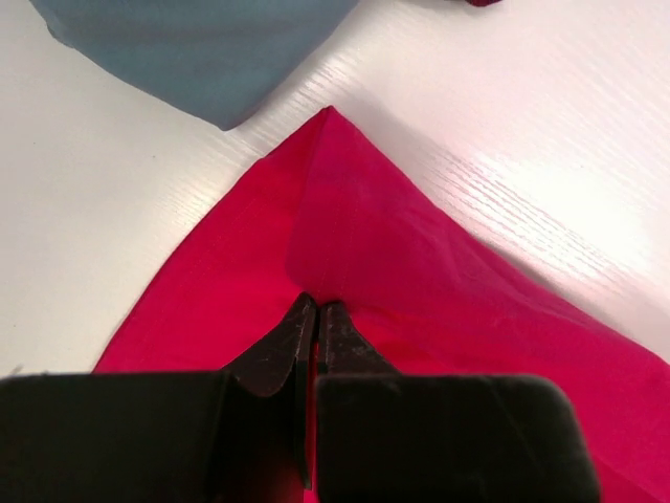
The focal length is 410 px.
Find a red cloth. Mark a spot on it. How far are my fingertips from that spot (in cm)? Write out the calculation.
Where the fingertips would meet: pixel (321, 302), depth ≈ 14.9 cm
Red cloth: pixel (464, 309), depth ≈ 22.2 cm
Forward = object depth − fingertip depth = 22.2 − 14.9 = 7.3 cm
Right of the fingertips ≈ 7.4 cm
Down from the fingertips ≈ 1.2 cm
Total distance = √(forward² + right² + down²) = √(7.3² + 7.4² + 1.2²) = 10.5 cm
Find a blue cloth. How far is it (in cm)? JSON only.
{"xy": [210, 57], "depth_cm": 17.1}
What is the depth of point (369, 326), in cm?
22.7
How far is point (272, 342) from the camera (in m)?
0.10
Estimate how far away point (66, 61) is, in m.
0.21
